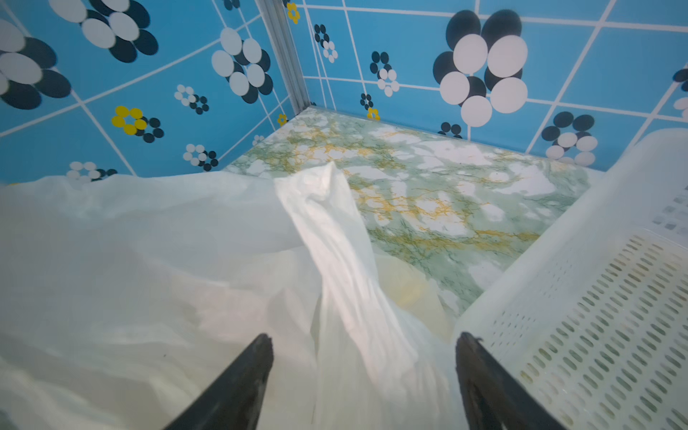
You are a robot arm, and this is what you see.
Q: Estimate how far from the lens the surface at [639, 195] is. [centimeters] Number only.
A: 25.8
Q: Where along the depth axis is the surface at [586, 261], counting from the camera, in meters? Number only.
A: 0.248
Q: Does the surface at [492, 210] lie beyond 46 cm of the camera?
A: No
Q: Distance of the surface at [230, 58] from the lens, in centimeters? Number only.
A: 52.6
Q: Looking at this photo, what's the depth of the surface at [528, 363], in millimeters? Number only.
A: 221
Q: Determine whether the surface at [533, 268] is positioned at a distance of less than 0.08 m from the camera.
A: No
